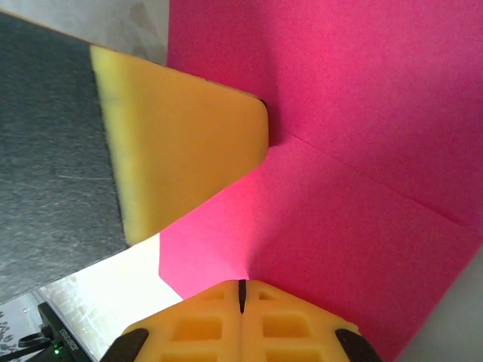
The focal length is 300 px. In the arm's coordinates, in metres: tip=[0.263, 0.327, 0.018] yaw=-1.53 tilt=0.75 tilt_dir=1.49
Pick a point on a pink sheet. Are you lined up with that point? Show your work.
Pink sheet: pixel (358, 218)
Where the gripper would land, going straight down: (258, 285)
Gap right in the image ≈ 0.028 m
Gap up in the image ≈ 0.035 m
Image right, in the arm's axes = (cos(yaw), sin(yaw)) = (cos(-1.53), sin(-1.53)) = (0.041, -0.999)
Image up, in the arm's axes = (-sin(yaw), cos(yaw)) = (0.999, 0.041)
Move = gap right × image right + gap up × image up = 0.028 × (0.041, -0.999) + 0.035 × (0.999, 0.041) = (0.036, -0.027) m
Goal = tip + move = (0.263, 0.327) + (0.036, -0.027) = (0.299, 0.300) m
Length of the move = √(0.036² + (-0.027)²) = 0.045 m
Lined up (within 0.02 m)? 0.045 ≥ 0.02, so no
